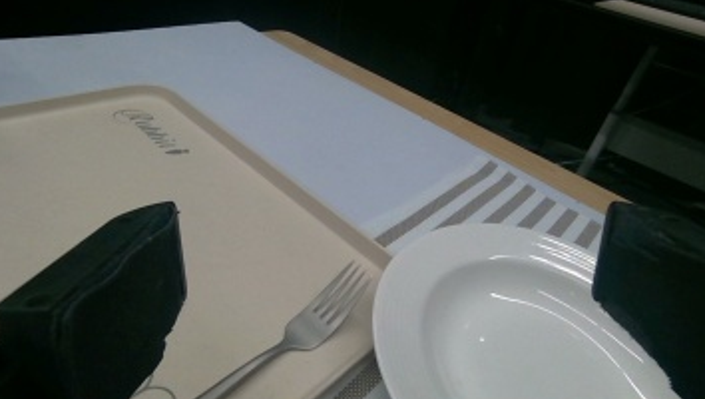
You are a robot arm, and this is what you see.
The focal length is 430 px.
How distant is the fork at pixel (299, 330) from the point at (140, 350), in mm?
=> 194 mm
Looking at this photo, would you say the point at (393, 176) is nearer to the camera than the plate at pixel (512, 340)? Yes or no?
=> No.
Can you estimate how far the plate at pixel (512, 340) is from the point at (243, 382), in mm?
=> It's about 165 mm.
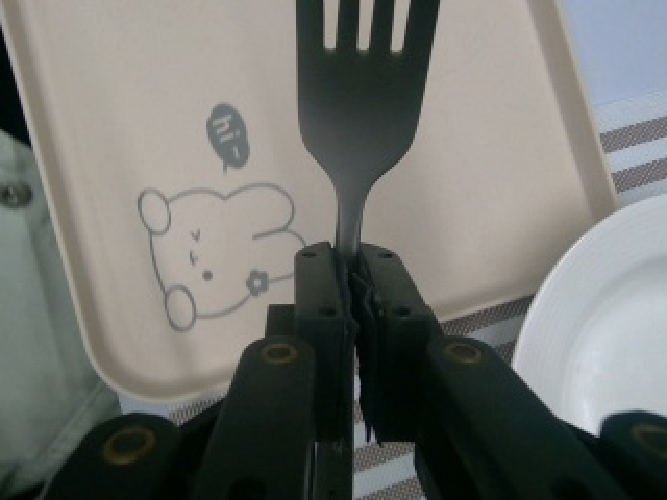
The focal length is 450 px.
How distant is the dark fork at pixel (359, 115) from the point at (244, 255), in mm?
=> 132 mm
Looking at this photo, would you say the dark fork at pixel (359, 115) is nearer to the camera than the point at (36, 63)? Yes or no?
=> Yes.
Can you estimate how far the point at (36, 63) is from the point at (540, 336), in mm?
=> It's about 264 mm.
